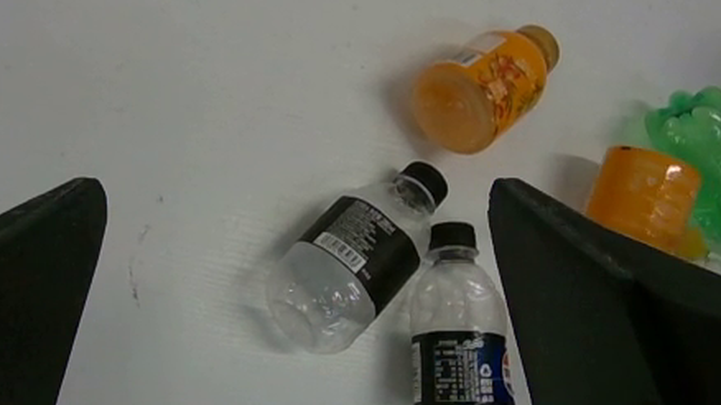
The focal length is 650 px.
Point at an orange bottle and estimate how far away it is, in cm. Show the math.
Position in the image: (474, 94)
Endpoints: (459, 51), (517, 117)
Span in the image = √((517 − 459)² + (117 − 51)²) = 88 px
Actual span ≈ 5.5 cm
Distance = focal length × actual span / span in the image = 650 × 5.5 / 88 = 40.6 cm
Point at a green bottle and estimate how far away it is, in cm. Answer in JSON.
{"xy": [698, 129], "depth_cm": 45.4}
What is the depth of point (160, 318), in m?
0.363
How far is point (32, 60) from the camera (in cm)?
38.2
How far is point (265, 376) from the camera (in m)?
0.371
